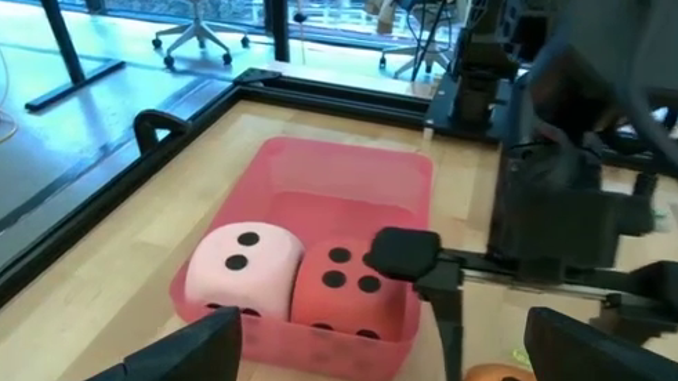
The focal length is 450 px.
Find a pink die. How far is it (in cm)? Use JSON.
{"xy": [249, 251], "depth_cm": 33.4}
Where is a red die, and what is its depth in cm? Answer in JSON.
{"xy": [348, 300], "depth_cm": 30.8}
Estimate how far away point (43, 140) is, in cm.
220.3
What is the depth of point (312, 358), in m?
0.330
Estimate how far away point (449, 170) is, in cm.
57.4
